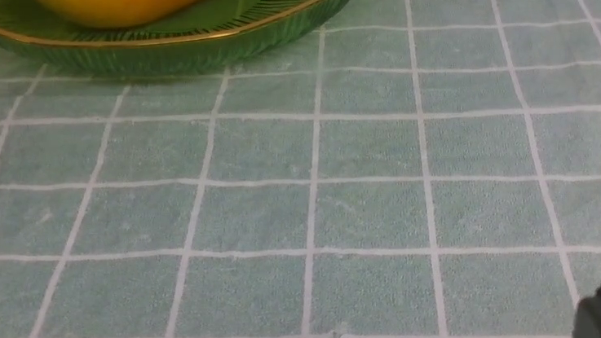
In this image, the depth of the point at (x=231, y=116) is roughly 0.349 meters.
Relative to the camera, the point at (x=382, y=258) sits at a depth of 0.279 meters.
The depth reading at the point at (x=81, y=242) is 0.298 meters.
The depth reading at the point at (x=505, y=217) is 0.288 meters.
